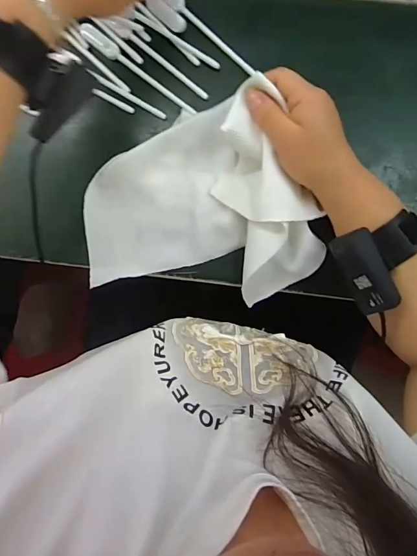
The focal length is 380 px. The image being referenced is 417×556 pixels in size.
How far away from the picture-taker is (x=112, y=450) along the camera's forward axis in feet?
0.711

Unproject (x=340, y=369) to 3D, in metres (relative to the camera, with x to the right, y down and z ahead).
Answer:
(0.112, 0.077, 0.320)

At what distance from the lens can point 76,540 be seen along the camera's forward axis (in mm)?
176

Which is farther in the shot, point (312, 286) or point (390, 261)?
point (312, 286)

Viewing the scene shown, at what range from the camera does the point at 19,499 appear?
17.1cm

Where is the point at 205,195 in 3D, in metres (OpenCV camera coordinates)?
(-0.003, -0.081, 0.369)

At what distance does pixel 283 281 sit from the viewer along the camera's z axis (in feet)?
1.238

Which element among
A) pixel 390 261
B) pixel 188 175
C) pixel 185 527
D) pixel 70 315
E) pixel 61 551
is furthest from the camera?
pixel 70 315

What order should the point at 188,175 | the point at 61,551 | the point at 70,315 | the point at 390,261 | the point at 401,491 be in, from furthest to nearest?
the point at 70,315, the point at 188,175, the point at 390,261, the point at 401,491, the point at 61,551

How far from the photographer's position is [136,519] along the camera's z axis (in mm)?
192

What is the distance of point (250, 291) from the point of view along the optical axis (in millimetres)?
387

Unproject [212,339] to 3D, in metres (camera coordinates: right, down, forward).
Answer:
(0.003, 0.056, 0.343)

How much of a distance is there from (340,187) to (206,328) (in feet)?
0.562

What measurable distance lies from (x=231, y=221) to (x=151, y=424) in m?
0.203

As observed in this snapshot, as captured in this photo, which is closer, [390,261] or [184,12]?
[390,261]

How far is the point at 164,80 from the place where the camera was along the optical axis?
388 millimetres

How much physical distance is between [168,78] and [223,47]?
0.205 feet

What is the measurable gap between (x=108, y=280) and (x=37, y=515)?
24.9 cm

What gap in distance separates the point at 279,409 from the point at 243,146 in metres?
0.221

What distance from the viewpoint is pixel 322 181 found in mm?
324

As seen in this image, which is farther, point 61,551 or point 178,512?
point 178,512

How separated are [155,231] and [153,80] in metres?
0.155

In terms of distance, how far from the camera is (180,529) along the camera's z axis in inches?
7.74
